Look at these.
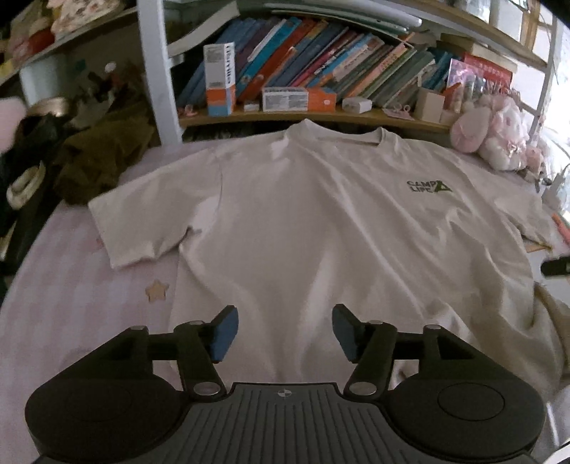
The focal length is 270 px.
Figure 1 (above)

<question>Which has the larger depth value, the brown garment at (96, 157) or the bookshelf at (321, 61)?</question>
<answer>bookshelf</answer>
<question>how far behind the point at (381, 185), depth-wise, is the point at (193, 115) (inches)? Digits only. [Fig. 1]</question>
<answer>4</answer>
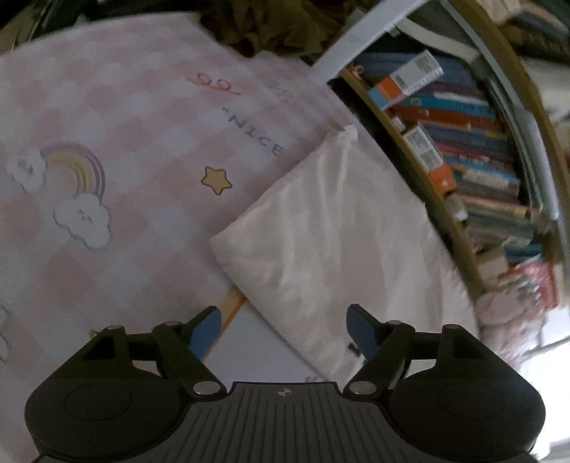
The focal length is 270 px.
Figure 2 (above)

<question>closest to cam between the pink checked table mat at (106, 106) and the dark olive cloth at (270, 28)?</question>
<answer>pink checked table mat</answer>
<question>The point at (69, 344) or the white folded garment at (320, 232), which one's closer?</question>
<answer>point at (69, 344)</answer>
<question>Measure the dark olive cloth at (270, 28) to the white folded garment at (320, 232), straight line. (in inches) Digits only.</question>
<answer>11</answer>
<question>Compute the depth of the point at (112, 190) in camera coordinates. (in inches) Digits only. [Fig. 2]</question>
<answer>6</answer>
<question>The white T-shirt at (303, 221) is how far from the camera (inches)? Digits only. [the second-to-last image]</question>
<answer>12</answer>
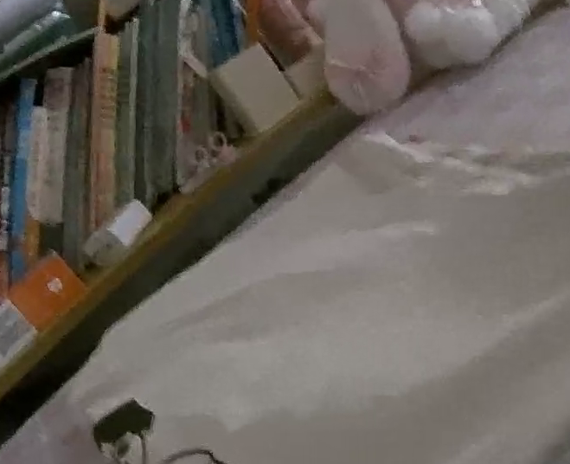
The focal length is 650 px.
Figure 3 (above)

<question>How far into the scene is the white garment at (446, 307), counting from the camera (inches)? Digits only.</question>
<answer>9</answer>
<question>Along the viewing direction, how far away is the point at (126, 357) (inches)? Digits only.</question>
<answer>14</answer>
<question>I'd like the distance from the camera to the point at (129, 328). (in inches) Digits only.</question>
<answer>15</answer>
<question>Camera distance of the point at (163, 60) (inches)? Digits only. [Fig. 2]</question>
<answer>8</answer>
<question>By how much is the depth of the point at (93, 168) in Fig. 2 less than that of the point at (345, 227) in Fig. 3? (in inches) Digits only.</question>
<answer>8</answer>
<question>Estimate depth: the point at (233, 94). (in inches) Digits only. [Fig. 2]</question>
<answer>10</answer>
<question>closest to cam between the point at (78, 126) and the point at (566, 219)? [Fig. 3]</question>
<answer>point at (566, 219)</answer>
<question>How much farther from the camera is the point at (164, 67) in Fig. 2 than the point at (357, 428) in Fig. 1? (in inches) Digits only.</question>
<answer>6</answer>
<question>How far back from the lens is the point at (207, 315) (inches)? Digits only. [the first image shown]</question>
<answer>9</answer>
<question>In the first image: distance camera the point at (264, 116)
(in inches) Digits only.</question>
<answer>18</answer>
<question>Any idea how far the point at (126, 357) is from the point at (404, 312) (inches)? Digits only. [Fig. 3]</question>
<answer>7</answer>
